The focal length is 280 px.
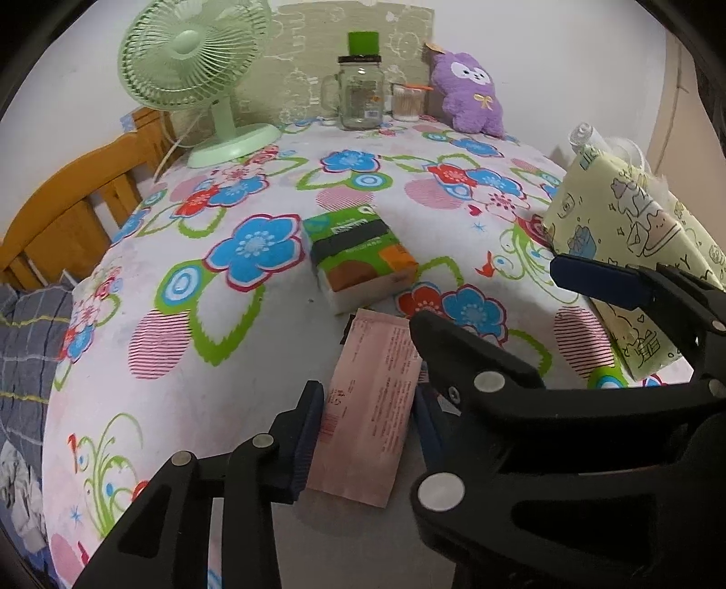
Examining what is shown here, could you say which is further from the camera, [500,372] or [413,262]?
[413,262]

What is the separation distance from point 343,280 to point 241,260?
0.097 metres

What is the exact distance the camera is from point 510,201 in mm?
249

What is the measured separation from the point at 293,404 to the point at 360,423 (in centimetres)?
3.8

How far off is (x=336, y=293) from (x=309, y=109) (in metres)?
0.528

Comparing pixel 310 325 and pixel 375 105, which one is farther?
pixel 375 105

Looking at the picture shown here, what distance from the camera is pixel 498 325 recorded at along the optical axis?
0.155 m

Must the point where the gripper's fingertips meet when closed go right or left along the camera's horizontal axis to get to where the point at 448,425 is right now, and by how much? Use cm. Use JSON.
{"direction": "right", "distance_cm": 2.7}

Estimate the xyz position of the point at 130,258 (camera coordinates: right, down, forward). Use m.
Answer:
(-0.241, -0.060, 0.206)

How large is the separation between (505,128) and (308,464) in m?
0.816

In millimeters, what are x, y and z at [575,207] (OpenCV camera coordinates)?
(159, -83, 155)

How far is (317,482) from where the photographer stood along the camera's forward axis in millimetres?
102

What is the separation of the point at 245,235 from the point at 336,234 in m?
0.094

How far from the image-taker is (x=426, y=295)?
17.0 cm

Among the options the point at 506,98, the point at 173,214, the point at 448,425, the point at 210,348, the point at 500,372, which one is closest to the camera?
the point at 500,372

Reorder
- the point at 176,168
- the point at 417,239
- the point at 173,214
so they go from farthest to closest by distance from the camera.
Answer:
the point at 176,168
the point at 173,214
the point at 417,239

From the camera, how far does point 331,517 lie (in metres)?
0.097

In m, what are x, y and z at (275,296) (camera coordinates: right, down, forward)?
(-0.057, -0.013, 0.170)

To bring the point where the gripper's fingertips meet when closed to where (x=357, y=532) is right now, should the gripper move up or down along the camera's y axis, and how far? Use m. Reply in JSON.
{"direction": "down", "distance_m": 0.057}

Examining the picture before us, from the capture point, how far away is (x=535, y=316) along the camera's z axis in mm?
160

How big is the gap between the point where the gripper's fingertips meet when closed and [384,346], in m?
0.023

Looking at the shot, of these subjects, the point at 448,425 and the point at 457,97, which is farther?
the point at 457,97

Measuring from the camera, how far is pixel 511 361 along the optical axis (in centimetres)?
6.1

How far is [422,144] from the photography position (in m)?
0.349

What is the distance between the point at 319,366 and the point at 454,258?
0.121m

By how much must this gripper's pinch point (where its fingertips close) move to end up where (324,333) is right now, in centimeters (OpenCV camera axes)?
(-2.3, -2.6, 2.4)

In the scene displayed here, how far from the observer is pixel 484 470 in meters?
0.043
